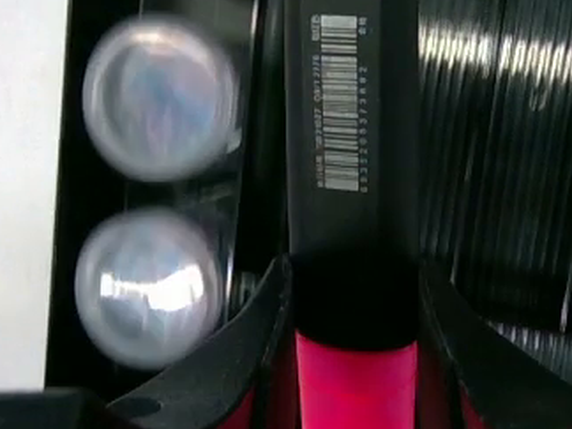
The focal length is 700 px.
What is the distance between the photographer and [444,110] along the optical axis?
10.78 inches

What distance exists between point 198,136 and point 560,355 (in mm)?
170

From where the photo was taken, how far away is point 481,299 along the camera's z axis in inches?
11.14

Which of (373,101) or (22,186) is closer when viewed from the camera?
(373,101)

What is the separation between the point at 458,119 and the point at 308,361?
162mm

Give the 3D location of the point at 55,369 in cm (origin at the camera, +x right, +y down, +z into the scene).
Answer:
(-9.7, 6.6, 31.3)

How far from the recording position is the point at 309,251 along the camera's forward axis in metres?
0.134

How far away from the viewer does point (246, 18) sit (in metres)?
0.280

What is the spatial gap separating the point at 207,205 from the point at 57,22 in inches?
4.99

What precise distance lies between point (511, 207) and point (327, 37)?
174mm

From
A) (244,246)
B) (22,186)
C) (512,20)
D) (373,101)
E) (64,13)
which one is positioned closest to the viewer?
(373,101)

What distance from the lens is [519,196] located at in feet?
0.887

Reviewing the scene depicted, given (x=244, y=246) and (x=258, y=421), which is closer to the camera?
(x=258, y=421)

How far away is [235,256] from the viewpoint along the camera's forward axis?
28.1 cm

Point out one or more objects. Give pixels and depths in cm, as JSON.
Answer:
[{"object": "pots", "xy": [158, 97], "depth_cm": 27.4}, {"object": "pink cap", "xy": [357, 403], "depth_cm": 14.1}]

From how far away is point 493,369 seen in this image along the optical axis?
8.4cm

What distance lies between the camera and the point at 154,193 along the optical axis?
30.9 cm

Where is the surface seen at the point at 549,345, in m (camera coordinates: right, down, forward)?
(0.108, 0.054, 0.277)
